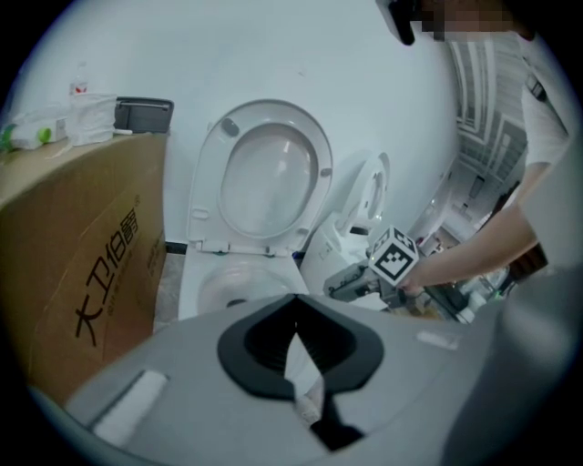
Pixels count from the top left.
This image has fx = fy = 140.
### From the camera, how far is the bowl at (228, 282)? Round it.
roughly 0.42 meters

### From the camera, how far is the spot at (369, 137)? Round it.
roughly 0.69 meters

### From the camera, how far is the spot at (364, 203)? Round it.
roughly 0.69 meters

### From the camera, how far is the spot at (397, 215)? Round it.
roughly 1.49 meters

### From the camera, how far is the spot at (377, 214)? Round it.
roughly 0.87 meters

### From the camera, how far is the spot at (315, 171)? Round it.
roughly 0.36 meters

